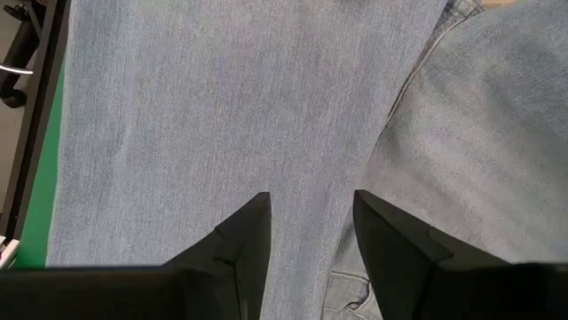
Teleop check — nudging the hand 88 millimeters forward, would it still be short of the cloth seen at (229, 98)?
Yep.
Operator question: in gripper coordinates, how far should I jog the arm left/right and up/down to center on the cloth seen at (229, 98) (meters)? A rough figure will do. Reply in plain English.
To line the gripper up with the cloth seen at (229, 98) in its own frame, it should move 0.05 meters left and 0.02 meters up.
